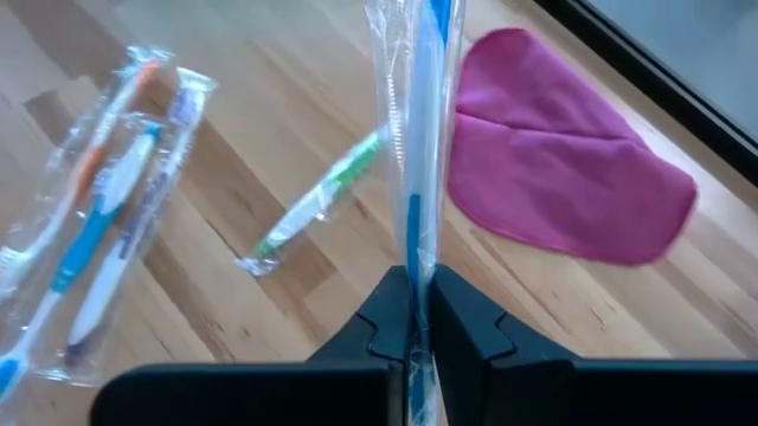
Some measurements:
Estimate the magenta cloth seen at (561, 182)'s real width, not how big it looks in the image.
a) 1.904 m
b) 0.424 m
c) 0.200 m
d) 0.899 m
c
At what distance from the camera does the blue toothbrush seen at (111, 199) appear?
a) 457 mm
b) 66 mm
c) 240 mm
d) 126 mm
c
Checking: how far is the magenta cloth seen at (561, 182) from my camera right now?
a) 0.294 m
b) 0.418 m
a
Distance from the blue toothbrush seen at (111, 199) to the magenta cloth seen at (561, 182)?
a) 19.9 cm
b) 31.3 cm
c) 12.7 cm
b
